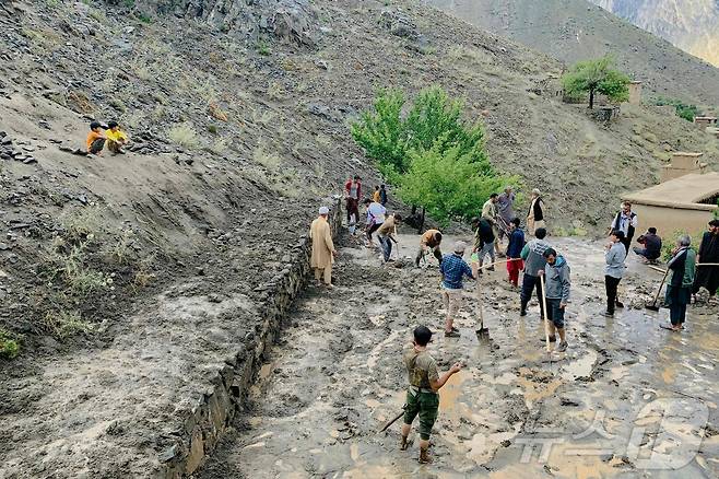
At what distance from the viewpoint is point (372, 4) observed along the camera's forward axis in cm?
4459

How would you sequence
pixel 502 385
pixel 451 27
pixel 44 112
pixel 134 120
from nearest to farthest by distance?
pixel 502 385
pixel 44 112
pixel 134 120
pixel 451 27

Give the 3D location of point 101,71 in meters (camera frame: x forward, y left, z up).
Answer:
(16.95, 6.99, 4.54)

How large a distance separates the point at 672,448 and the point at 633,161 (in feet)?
94.2

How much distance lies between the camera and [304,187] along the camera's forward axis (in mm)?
17297

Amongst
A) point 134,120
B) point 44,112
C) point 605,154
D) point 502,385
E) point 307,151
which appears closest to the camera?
point 502,385

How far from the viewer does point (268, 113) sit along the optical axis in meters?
23.3

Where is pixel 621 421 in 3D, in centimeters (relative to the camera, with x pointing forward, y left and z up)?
(656, -274, -190)

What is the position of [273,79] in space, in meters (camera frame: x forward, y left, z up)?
(28.77, 3.94, 7.35)

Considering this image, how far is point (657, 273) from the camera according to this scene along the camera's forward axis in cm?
1270

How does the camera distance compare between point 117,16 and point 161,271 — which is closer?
point 161,271

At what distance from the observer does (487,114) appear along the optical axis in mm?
32562

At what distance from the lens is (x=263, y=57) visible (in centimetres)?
3062

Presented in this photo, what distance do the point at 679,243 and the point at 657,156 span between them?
1091 inches

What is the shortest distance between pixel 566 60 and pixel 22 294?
7598 cm

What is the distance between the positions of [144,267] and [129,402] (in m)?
3.39

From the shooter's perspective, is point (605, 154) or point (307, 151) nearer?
point (307, 151)

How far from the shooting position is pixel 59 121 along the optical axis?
11.9m

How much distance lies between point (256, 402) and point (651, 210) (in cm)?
1225

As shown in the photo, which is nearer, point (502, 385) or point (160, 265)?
point (502, 385)

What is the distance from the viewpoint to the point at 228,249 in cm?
1055

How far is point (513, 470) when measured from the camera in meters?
5.77

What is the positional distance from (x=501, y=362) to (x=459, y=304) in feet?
3.59
